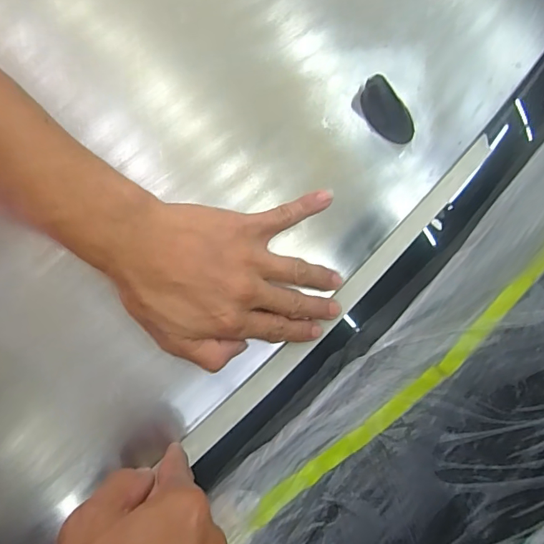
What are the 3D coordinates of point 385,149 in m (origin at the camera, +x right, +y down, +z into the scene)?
(0.102, -0.110, 0.402)

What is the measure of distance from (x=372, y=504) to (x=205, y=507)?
0.600ft

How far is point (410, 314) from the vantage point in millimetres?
356

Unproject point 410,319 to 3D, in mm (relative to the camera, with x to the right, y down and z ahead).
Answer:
(110, 37, 356)

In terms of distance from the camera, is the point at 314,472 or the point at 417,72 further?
the point at 417,72

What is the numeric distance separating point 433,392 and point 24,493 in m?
0.32

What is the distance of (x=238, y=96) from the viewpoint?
38.1 cm

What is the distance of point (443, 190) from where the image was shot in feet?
1.34

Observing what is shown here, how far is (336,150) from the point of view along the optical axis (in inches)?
15.35

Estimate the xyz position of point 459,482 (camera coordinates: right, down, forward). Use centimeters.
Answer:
(16.5, 18.5, 39.5)

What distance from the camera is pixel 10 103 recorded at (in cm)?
25.4

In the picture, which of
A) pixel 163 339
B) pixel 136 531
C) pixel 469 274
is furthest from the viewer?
pixel 469 274

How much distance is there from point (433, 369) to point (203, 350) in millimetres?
205

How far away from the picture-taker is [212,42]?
38.0cm

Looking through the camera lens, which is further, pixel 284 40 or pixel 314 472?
pixel 284 40

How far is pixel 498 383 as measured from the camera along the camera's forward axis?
0.41m

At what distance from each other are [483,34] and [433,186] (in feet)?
0.61

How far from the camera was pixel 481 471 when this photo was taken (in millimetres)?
402

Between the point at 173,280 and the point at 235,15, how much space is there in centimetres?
24.8

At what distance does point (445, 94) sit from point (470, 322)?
0.713 ft

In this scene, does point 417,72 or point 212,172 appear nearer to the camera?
point 212,172

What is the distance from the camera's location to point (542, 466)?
0.43m

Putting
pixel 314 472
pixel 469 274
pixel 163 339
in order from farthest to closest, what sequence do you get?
pixel 469 274, pixel 314 472, pixel 163 339
